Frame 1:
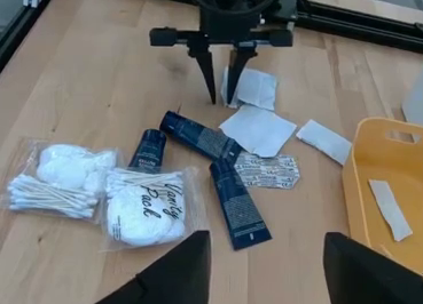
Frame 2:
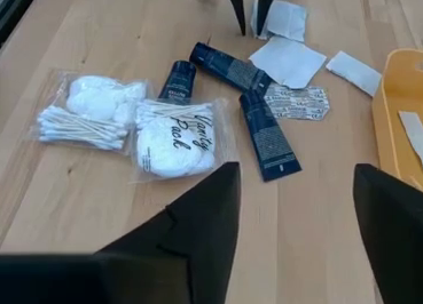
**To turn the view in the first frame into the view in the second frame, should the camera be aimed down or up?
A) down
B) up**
A)

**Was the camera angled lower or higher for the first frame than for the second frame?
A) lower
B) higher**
B)

